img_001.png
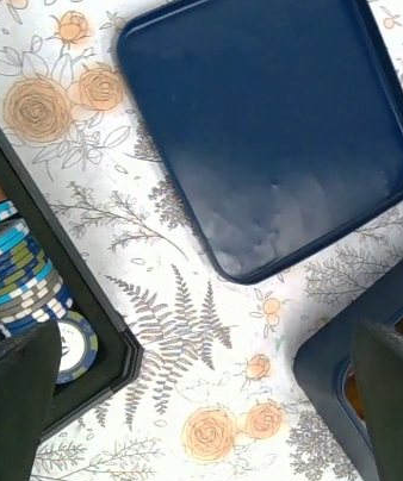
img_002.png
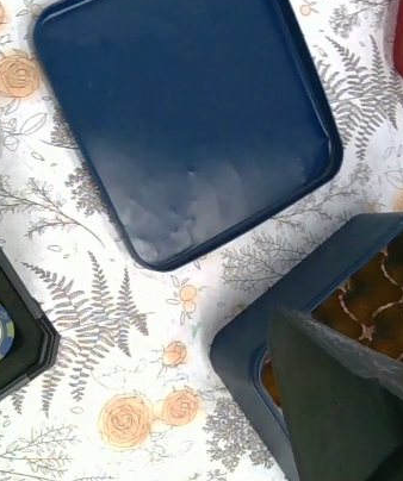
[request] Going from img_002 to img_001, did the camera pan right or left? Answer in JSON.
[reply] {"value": "left"}
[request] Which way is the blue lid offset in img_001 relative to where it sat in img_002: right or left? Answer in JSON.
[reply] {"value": "right"}
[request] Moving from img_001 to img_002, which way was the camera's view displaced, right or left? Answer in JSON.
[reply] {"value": "right"}
